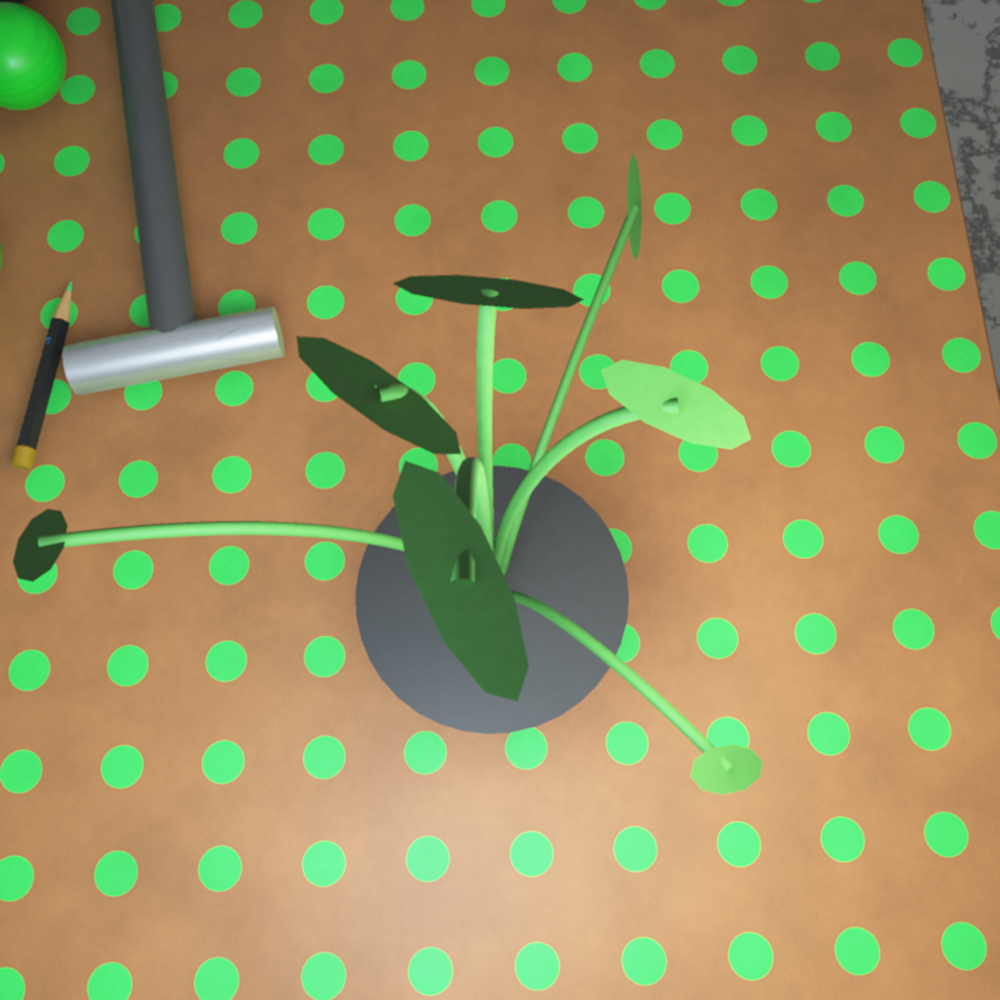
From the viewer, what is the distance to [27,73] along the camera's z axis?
601 mm

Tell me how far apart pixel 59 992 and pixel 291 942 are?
0.352 feet

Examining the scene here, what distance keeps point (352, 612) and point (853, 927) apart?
28.0 cm

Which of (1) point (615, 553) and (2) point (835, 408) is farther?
(2) point (835, 408)

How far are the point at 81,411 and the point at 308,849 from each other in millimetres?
260

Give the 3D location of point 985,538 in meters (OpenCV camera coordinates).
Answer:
(0.248, 0.020, 0.558)

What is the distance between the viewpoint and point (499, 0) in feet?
2.167

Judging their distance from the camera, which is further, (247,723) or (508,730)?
(247,723)

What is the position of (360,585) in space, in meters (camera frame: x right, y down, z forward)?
(-0.058, 0.035, 0.450)

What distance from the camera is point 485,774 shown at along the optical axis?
1.724 ft

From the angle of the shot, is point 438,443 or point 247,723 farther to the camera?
point 247,723

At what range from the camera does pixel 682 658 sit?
1.775 feet

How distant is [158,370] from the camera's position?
570mm

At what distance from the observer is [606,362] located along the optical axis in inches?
23.18

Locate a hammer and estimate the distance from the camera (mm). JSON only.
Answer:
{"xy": [161, 245], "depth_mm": 584}

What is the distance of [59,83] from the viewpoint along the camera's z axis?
0.623 meters

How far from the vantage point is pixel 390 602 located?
44.8 centimetres

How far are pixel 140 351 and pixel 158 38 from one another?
207 millimetres
